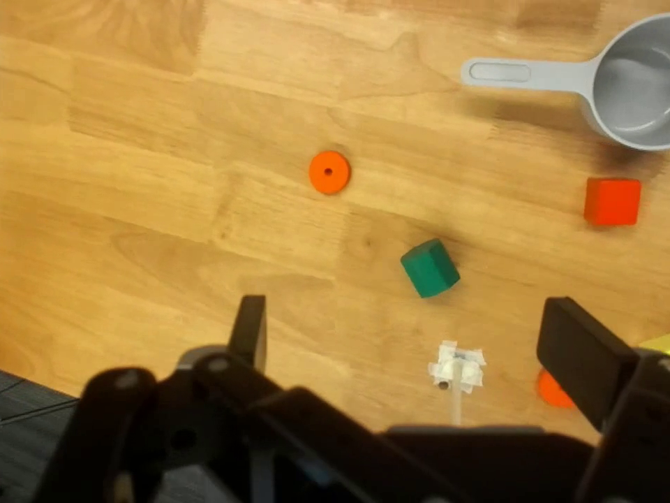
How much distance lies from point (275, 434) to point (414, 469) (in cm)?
2.5

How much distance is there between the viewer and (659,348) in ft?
1.39

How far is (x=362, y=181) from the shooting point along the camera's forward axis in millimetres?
458

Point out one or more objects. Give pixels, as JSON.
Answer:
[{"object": "yellow cube", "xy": [666, 346]}]

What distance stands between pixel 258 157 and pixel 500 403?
1.038 ft

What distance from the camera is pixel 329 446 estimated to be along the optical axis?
0.273 ft

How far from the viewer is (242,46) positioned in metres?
0.45

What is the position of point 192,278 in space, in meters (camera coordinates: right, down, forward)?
(-0.143, 0.027, 0.508)

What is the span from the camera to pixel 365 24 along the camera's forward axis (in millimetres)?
430

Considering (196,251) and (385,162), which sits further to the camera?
(196,251)

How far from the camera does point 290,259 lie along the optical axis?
48.6cm

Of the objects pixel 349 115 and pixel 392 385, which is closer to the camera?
pixel 349 115

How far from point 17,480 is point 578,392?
6.203ft

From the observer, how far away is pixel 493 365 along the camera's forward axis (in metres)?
0.47

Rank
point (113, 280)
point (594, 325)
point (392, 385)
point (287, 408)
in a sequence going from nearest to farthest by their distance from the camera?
1. point (287, 408)
2. point (594, 325)
3. point (392, 385)
4. point (113, 280)

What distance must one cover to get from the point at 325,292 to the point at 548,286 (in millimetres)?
195

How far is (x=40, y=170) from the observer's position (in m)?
0.52

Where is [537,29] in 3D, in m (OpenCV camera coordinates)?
(0.156, -0.172, 0.409)
